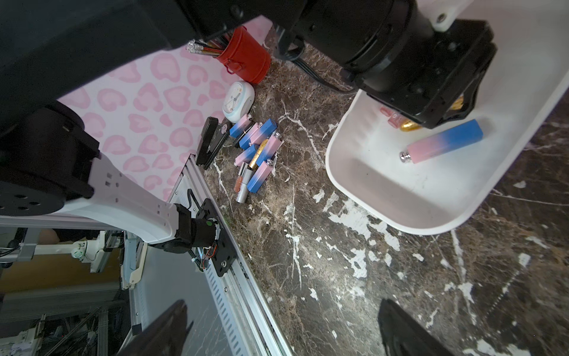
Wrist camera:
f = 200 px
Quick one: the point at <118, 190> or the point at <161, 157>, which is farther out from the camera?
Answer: I'd go with the point at <161, 157>.
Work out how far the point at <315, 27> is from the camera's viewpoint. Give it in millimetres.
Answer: Maybe 126 millimeters.
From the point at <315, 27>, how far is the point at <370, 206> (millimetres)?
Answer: It's about 177 millimeters.
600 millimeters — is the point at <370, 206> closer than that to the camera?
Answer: yes
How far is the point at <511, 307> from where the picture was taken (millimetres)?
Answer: 191 millimeters.
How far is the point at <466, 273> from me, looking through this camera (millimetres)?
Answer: It's about 215 millimeters away.
